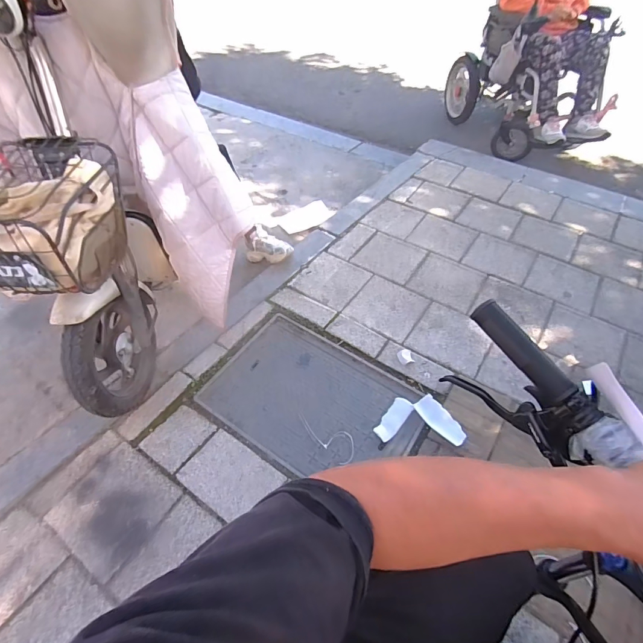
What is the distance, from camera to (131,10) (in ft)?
2.473

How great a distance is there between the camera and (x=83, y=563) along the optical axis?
2.977 feet

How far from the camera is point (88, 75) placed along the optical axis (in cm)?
86.9

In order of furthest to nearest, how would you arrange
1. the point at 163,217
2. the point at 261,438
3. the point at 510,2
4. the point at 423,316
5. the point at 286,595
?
1. the point at 510,2
2. the point at 423,316
3. the point at 261,438
4. the point at 163,217
5. the point at 286,595

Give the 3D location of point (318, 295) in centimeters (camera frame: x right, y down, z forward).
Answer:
(-1.0, -9.6, 146.6)

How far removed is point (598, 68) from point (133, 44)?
87.44 inches

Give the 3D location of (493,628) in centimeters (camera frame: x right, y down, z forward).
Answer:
(22.9, 40.9, 52.1)

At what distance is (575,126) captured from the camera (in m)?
2.079

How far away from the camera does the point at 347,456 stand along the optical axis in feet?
3.626

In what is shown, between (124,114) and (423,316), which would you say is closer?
(124,114)

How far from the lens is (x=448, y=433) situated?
3.672ft

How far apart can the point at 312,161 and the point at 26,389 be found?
1822mm

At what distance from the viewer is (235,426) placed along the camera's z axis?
3.795 ft

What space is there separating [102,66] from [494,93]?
2305 mm

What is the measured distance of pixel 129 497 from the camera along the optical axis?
0.997m

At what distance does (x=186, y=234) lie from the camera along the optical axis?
99.8 centimetres

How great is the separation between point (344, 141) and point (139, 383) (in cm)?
202.0

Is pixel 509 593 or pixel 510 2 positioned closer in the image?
pixel 509 593

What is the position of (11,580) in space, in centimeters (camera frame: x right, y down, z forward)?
(-69.8, 58.3, 88.2)

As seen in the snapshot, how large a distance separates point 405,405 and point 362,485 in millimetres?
905

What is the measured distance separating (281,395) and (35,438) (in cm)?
68.8

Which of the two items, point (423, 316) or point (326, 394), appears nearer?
point (326, 394)

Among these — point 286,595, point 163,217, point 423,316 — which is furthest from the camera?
point 423,316
